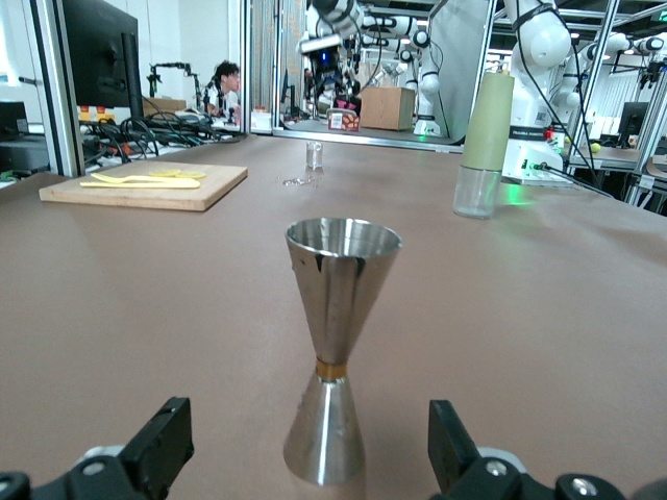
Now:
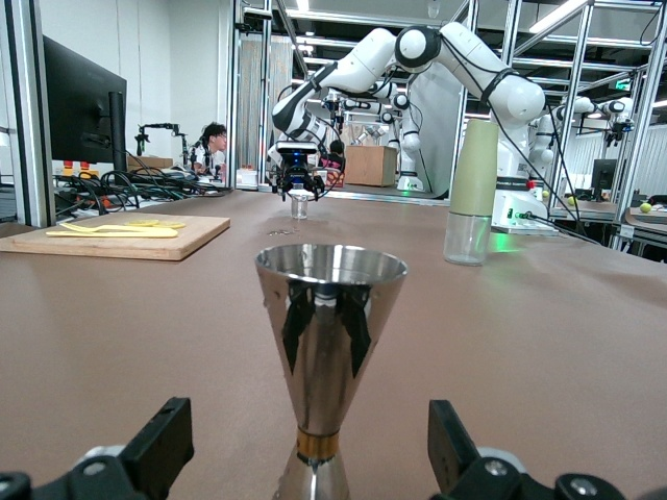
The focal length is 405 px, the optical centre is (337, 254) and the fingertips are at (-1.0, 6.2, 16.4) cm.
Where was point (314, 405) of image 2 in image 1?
[328, 343]
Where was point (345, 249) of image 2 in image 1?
[354, 222]
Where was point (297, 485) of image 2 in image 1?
[316, 399]
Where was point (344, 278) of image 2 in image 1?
[353, 246]
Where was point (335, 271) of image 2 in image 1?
[346, 240]
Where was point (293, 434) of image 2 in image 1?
[311, 364]
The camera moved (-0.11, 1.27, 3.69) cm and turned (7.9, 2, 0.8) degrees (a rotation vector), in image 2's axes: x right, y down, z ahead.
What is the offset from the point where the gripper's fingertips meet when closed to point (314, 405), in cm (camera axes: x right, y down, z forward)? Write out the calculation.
In image 1: (328, 343)
Lens distortion: small
Corrected for the turn = (328, 343) rotated by (-7.9, -2, -0.8) degrees = (315, 404)
Parallax in x = 315 − 314 = 1 px, too small to triangulate
Estimated depth ≈ 13.4 cm
Right of the camera = (x − centre x) × depth ÷ focal length = (314 − 337) × 13.4 ÷ 405 = -0.8 cm
Down from the camera = (y − centre y) × depth ÷ focal length = (405 − 254) × 13.4 ÷ 405 = 5.0 cm
Offset = (right, down, depth) − fingertips = (-0.8, 5.0, 13.4) − (-1.0, 6.2, 16.4) = (0.2, -1.2, -3.0) cm
Would closing now pinch that exact spot? maybe
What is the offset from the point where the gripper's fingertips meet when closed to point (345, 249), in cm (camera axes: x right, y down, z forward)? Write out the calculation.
In image 1: (354, 222)
Lens distortion: small
Corrected for the turn = (354, 222) rotated by (-7.9, -2, -0.8) degrees = (340, 278)
Parallax in y = 278 − 249 = 29 px
Pixels from centre = 278 − 254 = 24 px
Depth = (focal length × move down − pixels from centre × move ahead) ÷ parallax = (405 × 1.27 − 24 × 3.69) ÷ 29 = (514.35 − 88.56) ÷ 29 = 425.79 ÷ 29 = 14.7 cm
Right of the camera = (x − centre x) × depth ÷ focal length = (345 − 337) × 14.7 ÷ 405 = 0.3 cm
Down from the camera = (y − centre y) × depth ÷ focal length = (249 − 254) × 14.7 ÷ 405 = -0.2 cm
Offset = (right, down, depth) − fingertips = (0.3, -0.2, 14.7) − (-1.0, 6.2, 16.4) = (1.3, -6.4, -1.7) cm
Would closing now pinch that exact spot? no
